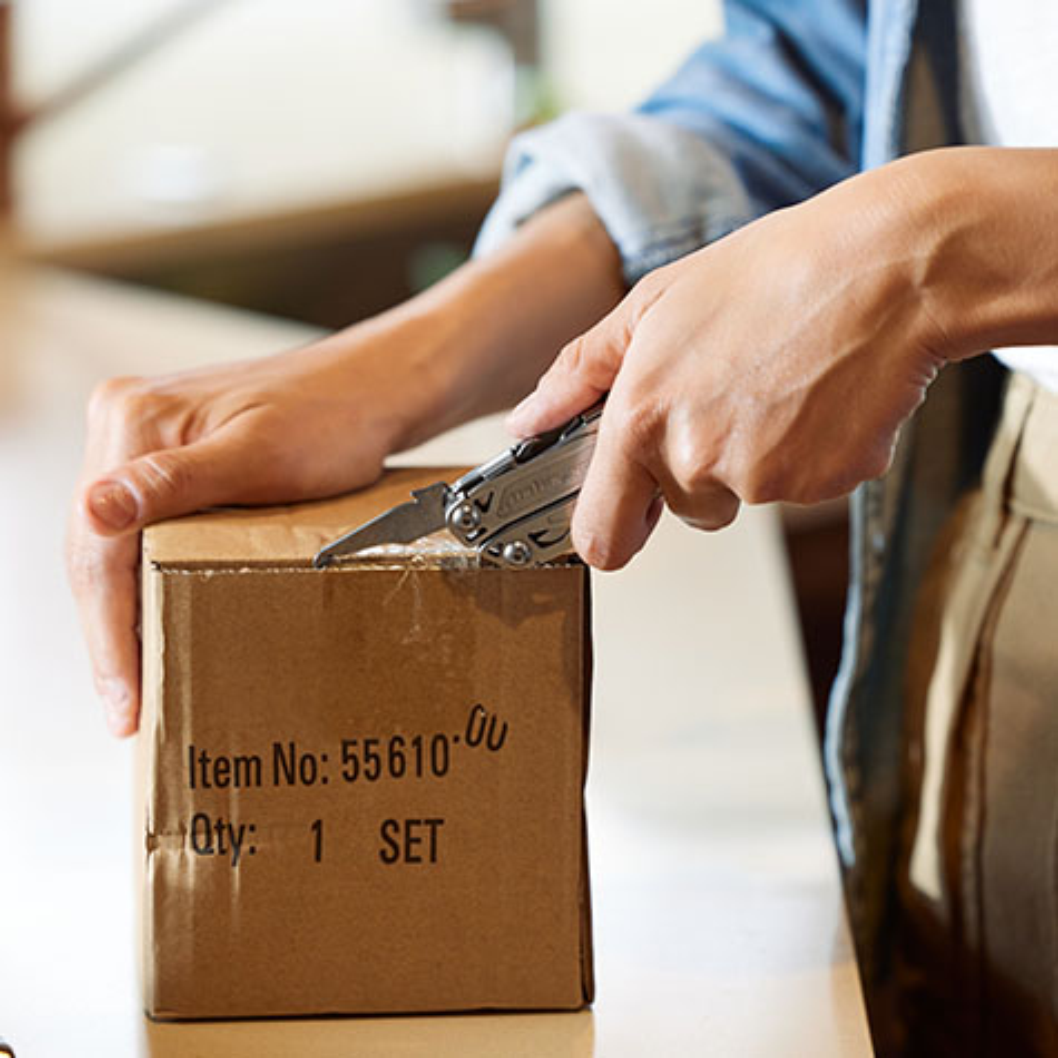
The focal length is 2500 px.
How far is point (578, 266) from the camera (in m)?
0.85
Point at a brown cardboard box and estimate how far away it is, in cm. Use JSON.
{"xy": [359, 774], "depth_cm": 67.6}
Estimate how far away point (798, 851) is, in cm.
82.7
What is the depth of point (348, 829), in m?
0.68
